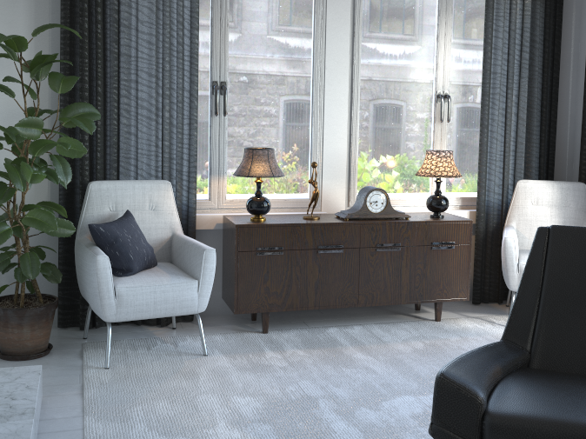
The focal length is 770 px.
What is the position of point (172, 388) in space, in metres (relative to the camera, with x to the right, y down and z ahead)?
(-0.51, 0.72, 3.40)

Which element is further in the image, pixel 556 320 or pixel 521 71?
pixel 521 71

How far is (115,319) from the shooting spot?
12.0ft

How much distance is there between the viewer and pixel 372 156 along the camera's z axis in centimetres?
477

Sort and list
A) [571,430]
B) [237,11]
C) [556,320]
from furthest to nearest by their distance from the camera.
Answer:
[237,11] → [556,320] → [571,430]

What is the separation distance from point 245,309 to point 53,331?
1.04 m

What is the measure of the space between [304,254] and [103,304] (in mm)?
1112

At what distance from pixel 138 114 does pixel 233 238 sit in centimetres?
85

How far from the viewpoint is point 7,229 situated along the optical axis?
3.54 metres

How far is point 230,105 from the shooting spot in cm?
451

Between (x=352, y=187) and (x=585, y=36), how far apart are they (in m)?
1.89

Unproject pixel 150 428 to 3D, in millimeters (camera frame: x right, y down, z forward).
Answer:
(-529, 781, 2975)

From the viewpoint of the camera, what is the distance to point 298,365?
12.1 feet

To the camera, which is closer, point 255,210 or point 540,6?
point 255,210

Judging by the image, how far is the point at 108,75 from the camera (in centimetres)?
421

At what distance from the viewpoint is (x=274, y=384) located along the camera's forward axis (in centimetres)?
344

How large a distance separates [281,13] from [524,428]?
3054 mm

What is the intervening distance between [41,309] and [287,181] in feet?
5.25

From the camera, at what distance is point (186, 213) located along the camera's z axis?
4390mm

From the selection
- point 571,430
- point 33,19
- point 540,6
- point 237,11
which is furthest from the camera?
point 540,6

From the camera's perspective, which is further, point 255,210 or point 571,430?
point 255,210

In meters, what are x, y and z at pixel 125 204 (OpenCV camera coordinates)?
(-0.87, -0.08, 4.11)

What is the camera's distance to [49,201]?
388 centimetres
